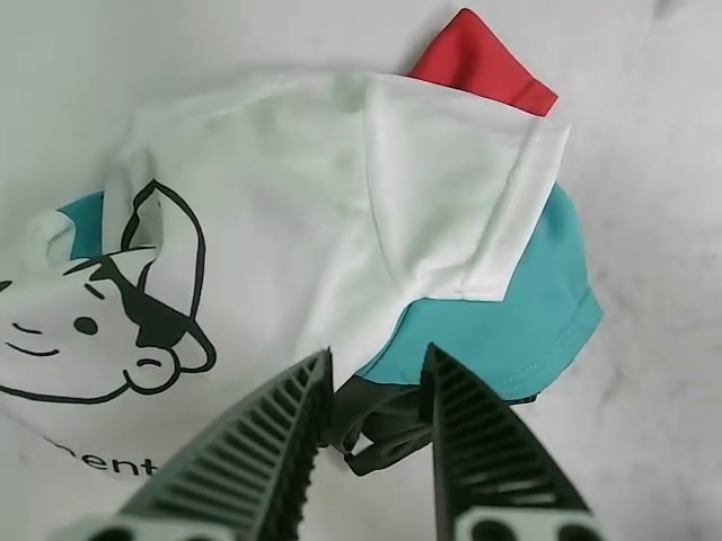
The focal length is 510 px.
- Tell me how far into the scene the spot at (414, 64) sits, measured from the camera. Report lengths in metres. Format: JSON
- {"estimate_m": 0.289}
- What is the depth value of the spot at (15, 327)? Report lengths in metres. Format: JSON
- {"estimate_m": 0.201}
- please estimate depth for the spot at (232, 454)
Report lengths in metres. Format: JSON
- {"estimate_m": 0.091}
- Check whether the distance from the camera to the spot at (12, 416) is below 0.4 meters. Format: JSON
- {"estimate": true}
